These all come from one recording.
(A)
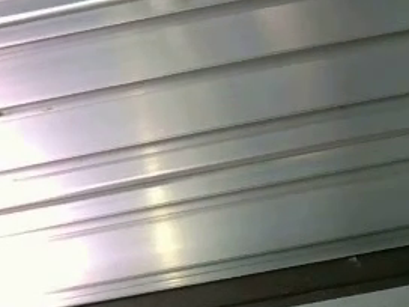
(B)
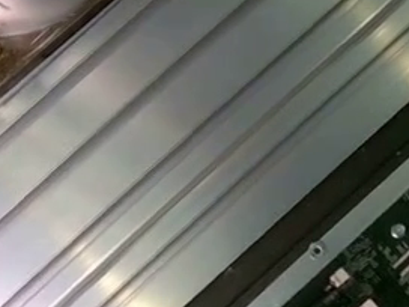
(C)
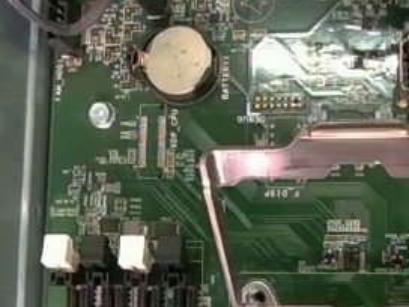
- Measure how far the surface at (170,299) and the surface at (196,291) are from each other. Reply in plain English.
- Straight-line distance, the surface at (170,299) to the surface at (196,291): 0.7 cm.
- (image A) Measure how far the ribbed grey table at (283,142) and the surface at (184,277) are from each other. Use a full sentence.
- The direct distance between the ribbed grey table at (283,142) and the surface at (184,277) works out to 10.2 cm.
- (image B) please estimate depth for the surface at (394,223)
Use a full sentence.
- The surface at (394,223) lies at roughly 30.3 cm from the camera.
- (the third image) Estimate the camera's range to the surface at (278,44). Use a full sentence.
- Relative to the camera, the surface at (278,44) sits at a depth of 17.4 cm.
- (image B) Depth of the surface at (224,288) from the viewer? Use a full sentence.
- The estimated depth of the surface at (224,288) from the camera is 16.7 cm.
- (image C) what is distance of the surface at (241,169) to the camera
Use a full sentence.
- From where the picture was taken, the surface at (241,169) is about 16.6 cm away.
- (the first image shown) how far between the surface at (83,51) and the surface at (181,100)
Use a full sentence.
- The surface at (83,51) and the surface at (181,100) are 7.1 cm apart.
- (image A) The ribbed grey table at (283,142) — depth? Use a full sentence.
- From where the picture was taken, the ribbed grey table at (283,142) is about 36.6 cm away.
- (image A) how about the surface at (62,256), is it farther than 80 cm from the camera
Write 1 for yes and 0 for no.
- 0
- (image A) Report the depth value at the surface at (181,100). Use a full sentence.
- Looking through the camera, the surface at (181,100) is about 38.4 cm away.
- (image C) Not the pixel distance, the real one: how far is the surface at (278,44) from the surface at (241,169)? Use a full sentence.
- The distance of the surface at (278,44) from the surface at (241,169) is about 3.8 cm.
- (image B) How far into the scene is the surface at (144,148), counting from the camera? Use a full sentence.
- The distance from the camera to the surface at (144,148) is 36.8 cm.
